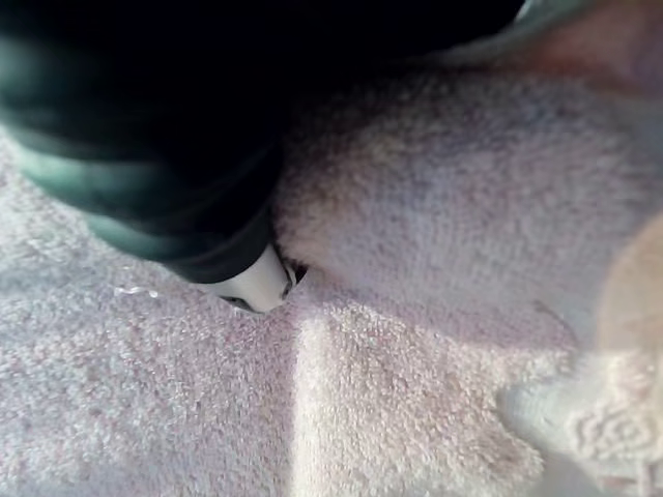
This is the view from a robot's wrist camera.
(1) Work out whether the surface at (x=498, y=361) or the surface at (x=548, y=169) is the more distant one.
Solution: the surface at (x=498, y=361)
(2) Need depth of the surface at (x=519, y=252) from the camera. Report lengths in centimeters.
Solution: About 9.6 centimetres from the camera.
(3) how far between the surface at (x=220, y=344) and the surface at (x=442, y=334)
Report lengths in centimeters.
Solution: About 8.3 centimetres apart.
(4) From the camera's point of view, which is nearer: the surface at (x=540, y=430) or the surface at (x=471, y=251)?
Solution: The surface at (x=471, y=251).
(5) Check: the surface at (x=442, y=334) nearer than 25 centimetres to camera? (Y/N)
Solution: Y
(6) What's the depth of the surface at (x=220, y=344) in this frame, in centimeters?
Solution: Roughly 11.2 centimetres.
